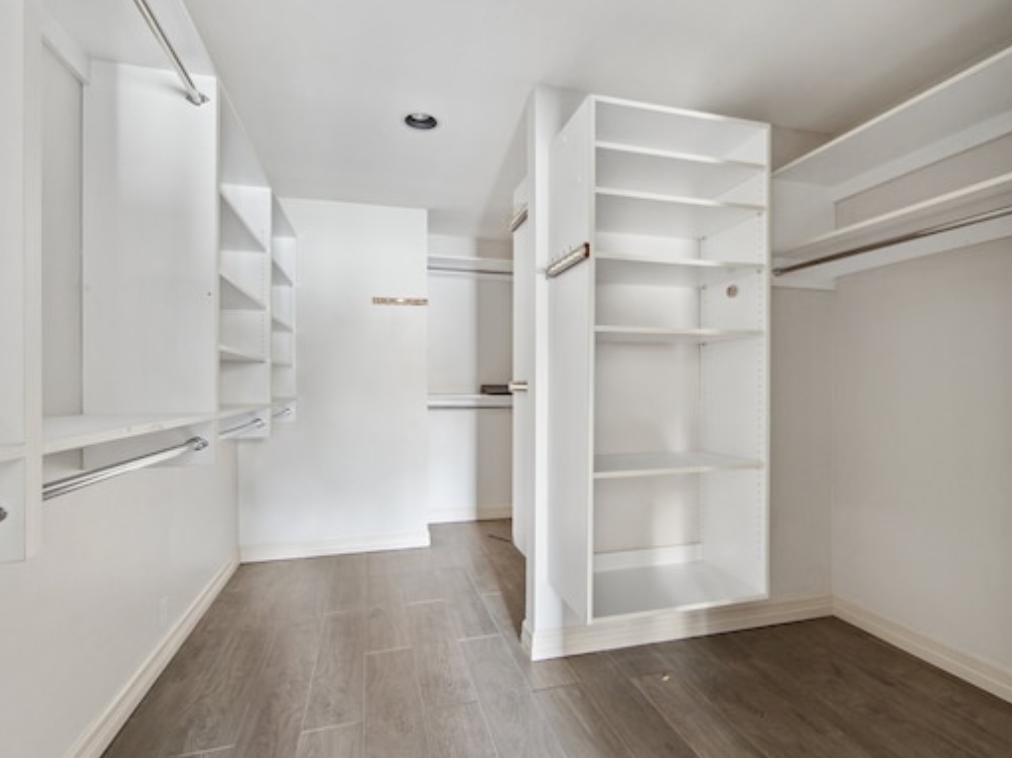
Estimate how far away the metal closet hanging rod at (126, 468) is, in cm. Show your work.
Edges: (41, 493), (207, 439)
True size ≈ 40.8 cm
Size in the image = √((207 − 41)² + (493 − 439)²) = 175 px
Focal length ≈ 480 px
Distance = focal length × true size / size in the image = 480 × 40.8 / 175 = 111.9 cm
